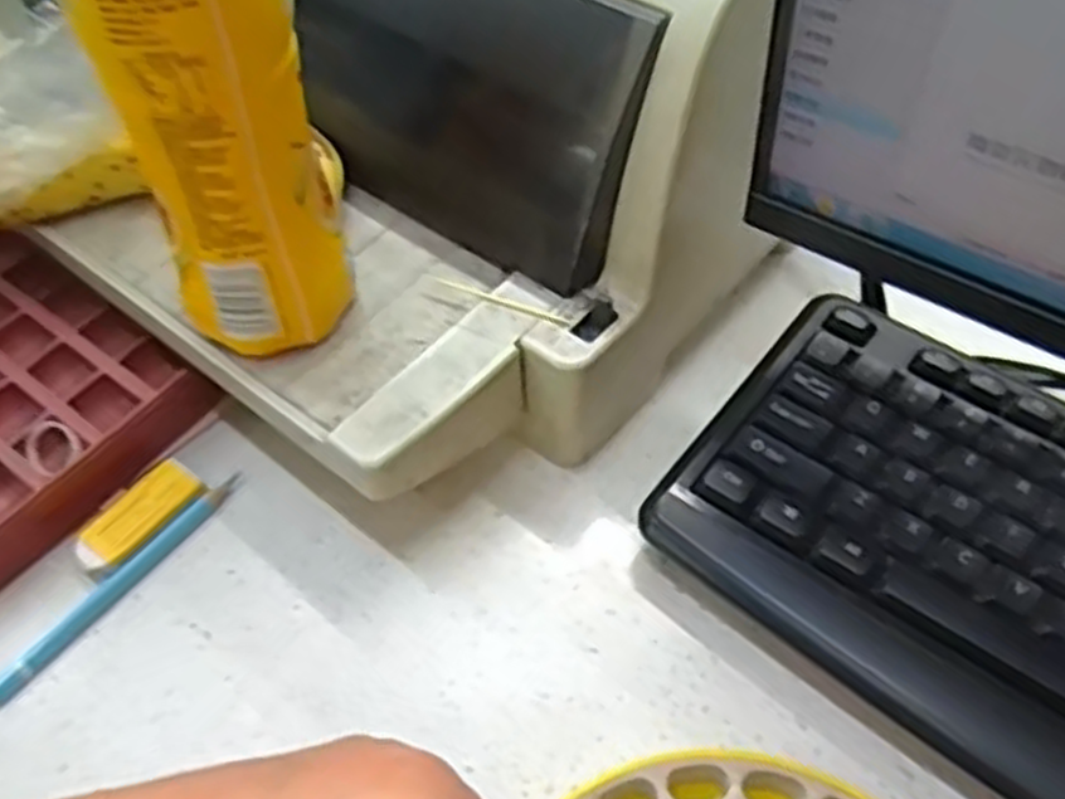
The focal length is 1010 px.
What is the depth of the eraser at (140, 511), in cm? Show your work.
Endpoints: (80, 563), (189, 469)
Actual size: about 5.6 cm
Apparent size = sqrt((189 - 80)^2 + (563 - 469)^2) = 144 px
Distance = focal length * actual size / apparent size = 1010 * 5.6 / 144 = 39.3 cm
